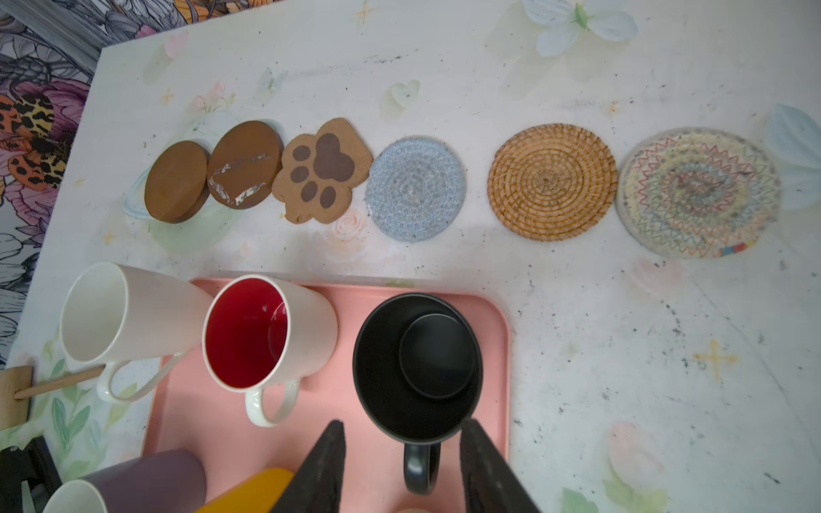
How long would a straight line from the grey-blue round seen at column 415, row 189 to the pale translucent round seen at column 697, row 191 be in centimetres? No need to be exact.
approx 23 cm
Tell me if the grey-blue round seen at column 415, row 189 is wider than 20 cm. (yes/no)
no
Range to the plain white mug in centimetres? No need to be exact.
The plain white mug sits about 23 cm away.
what is distance of the tan woven round seen at column 552, row 181 to the camera
Report lengths in centimetres. No need to be exact.
I'd say 26 cm.
